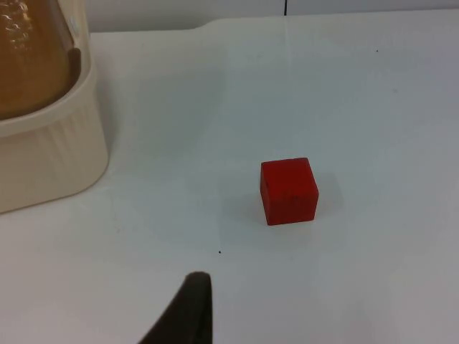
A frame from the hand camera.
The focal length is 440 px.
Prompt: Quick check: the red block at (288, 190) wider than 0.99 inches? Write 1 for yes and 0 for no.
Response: 1

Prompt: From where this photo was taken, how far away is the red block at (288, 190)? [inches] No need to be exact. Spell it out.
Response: Seventeen inches.

